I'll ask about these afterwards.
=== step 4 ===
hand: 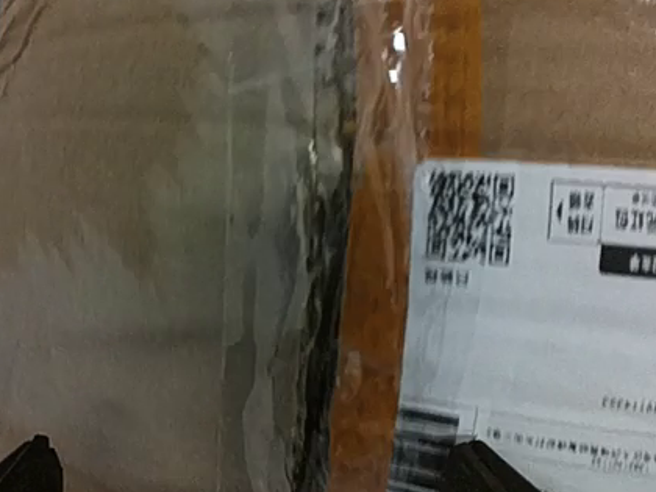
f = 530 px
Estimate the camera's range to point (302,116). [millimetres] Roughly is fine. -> 101 millimeters
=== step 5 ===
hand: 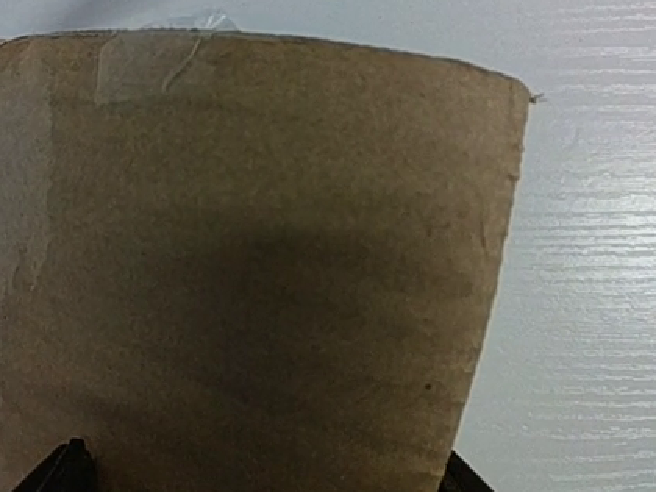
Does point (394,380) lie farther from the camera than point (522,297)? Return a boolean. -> false
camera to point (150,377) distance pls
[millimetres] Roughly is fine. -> 80 millimeters
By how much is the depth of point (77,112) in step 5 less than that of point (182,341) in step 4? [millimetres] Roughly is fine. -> 33 millimeters
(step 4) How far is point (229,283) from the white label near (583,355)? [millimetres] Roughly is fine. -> 72 millimeters
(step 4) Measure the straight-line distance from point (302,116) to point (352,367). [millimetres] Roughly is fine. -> 50 millimeters
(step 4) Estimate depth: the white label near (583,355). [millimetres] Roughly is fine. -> 86 millimeters
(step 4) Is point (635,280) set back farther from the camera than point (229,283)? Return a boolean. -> false
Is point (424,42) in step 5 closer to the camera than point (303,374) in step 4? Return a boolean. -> false
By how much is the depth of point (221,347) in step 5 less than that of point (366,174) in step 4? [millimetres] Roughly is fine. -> 22 millimeters
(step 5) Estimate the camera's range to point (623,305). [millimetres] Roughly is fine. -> 123 millimeters
